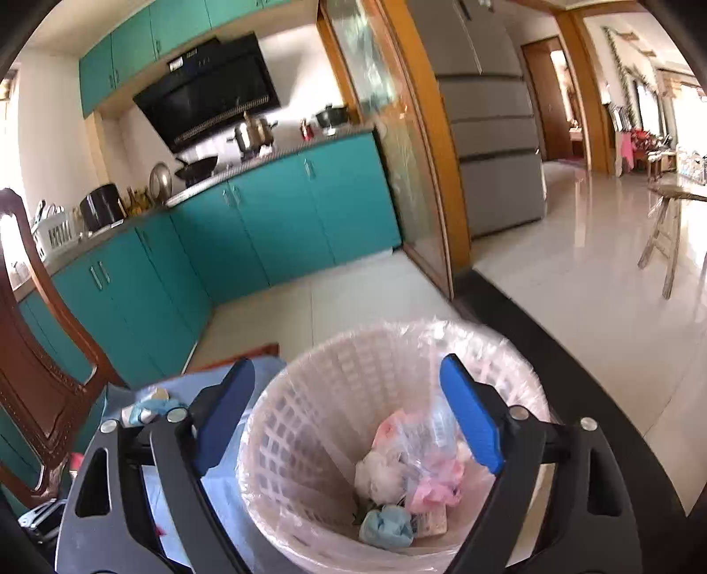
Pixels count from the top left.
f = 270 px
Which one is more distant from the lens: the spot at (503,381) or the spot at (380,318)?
The spot at (380,318) is deeper.
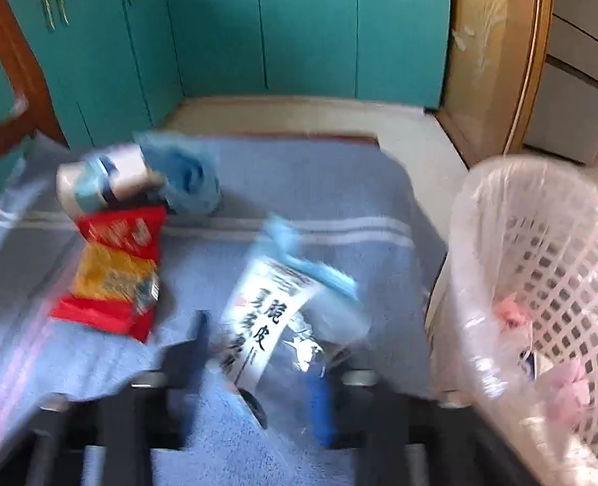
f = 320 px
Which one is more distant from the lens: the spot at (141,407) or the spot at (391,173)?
The spot at (391,173) is deeper.
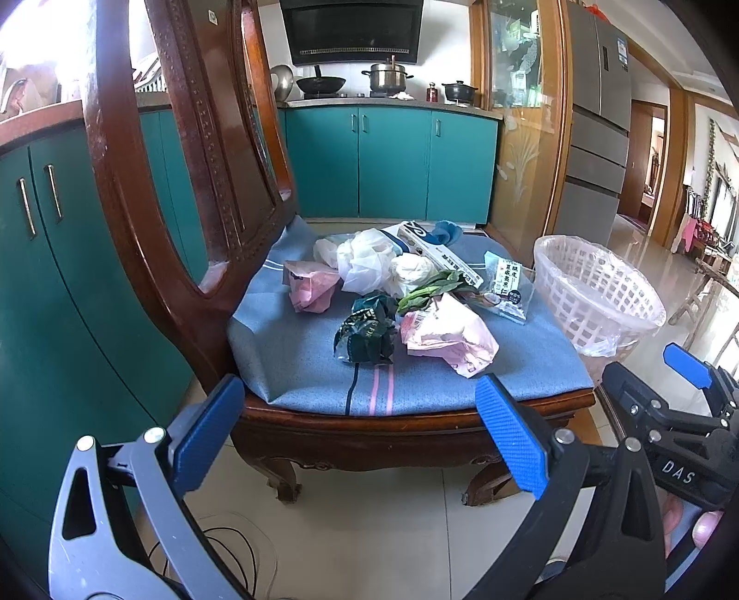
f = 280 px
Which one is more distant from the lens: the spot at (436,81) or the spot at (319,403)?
The spot at (436,81) is deeper.
